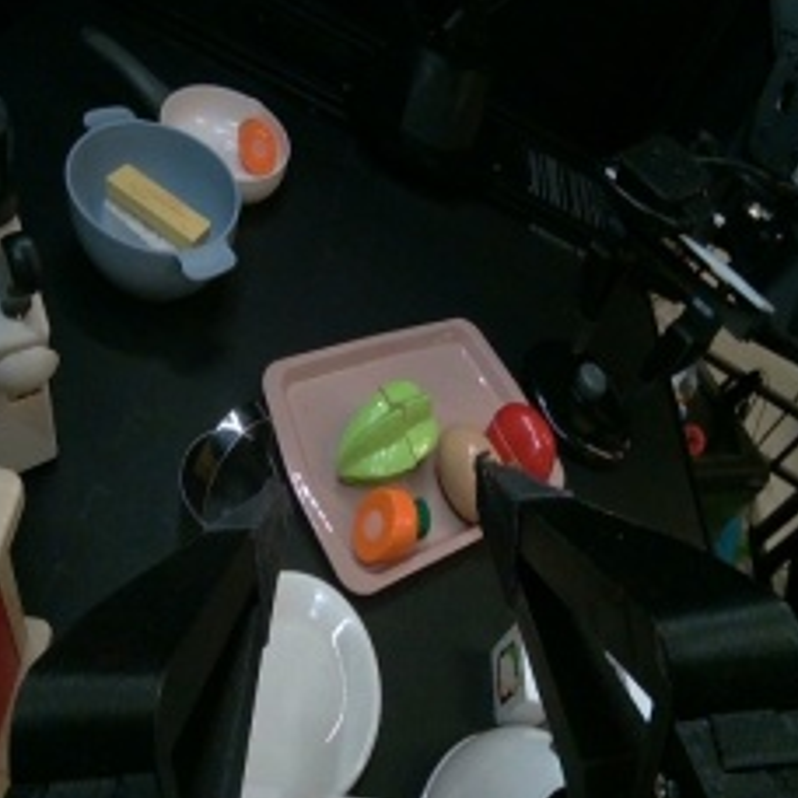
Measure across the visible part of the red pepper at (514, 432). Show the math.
Real span ≈ 5.4 cm
Opposite edges: (492, 421), (554, 452)
Apparent span = √((554 − 492)² + (452 − 421)²) = 69 px
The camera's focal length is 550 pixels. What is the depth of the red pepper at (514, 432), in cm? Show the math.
Distance from the camera = focal length × real span ÷ apparent span = 550 × 5.4 ÷ 69 = 43.0 cm
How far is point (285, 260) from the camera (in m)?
0.541
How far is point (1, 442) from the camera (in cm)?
32.5
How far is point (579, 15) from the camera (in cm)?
74.0
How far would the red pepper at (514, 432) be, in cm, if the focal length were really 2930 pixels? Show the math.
Distance from the camera = focal length × real span ÷ apparent span = 2930 × 5.4 ÷ 69 = 229.3 cm
